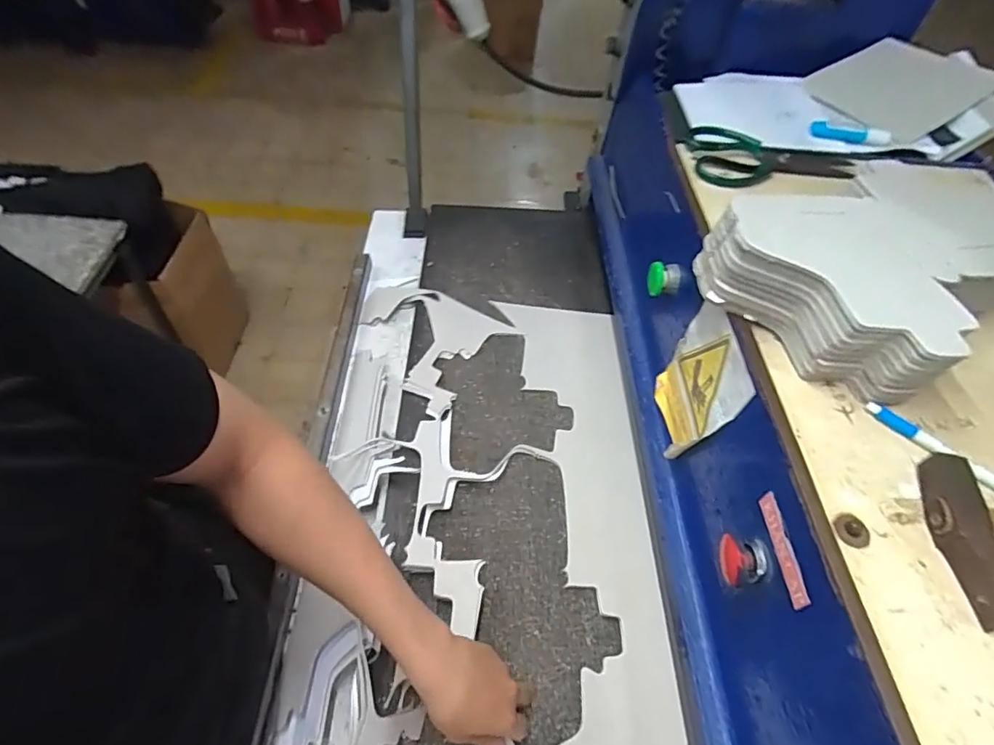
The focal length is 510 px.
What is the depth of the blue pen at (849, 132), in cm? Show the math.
Edges: (808, 127), (891, 141)
Physical size parallel to the image plane ≈ 11.5 cm
Apparent size = √((891 − 808)² + (141 − 127)²) = 84 px
Depth = focal length × physical size / apparent size = 510 × 11.5 / 84 = 69.8 cm
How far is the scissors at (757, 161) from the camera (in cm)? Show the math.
Edges: (688, 134), (854, 176)
Physical size parallel to the image plane ≈ 21.6 cm
Apparent size = √((854 − 688)² + (176 − 134)²) = 171 px
Depth = focal length × physical size / apparent size = 510 × 21.6 / 171 = 64.4 cm
